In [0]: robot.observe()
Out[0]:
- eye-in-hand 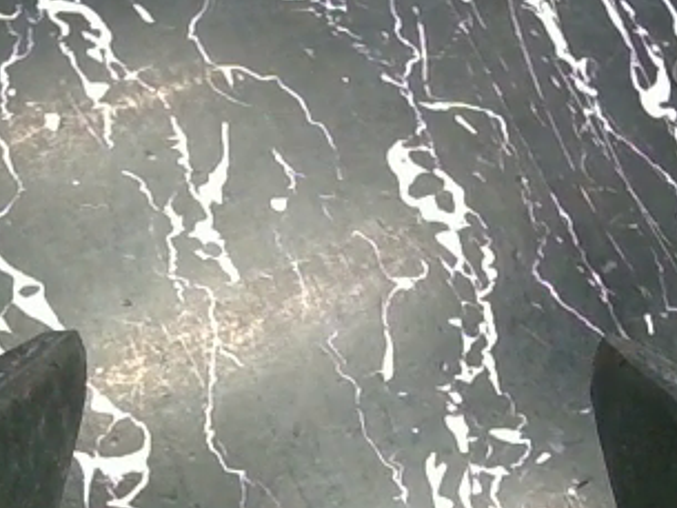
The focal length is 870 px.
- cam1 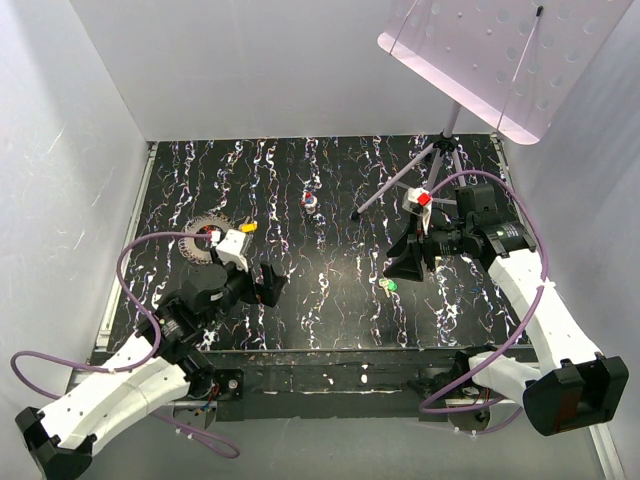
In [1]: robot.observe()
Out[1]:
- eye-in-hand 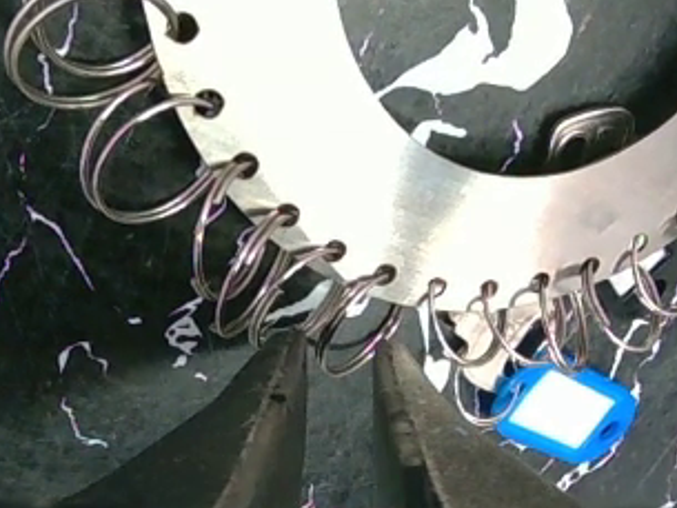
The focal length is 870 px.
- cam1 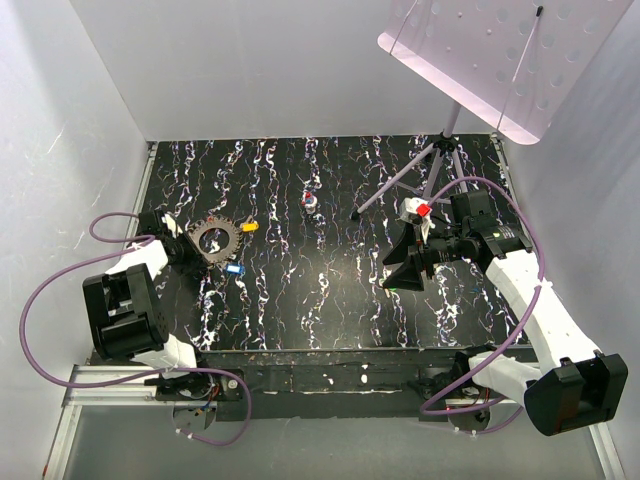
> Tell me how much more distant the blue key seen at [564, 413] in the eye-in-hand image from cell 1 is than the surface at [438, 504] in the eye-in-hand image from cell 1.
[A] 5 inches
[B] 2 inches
[A]
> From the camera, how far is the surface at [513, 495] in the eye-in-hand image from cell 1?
3 inches
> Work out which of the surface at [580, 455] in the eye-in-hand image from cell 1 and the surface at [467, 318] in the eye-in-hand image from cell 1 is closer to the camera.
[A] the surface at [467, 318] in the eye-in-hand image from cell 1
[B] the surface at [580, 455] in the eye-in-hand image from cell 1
[A]
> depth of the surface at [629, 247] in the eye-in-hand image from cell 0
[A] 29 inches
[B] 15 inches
[B]
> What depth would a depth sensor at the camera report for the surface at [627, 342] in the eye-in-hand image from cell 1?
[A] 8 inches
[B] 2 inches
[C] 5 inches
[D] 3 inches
[A]
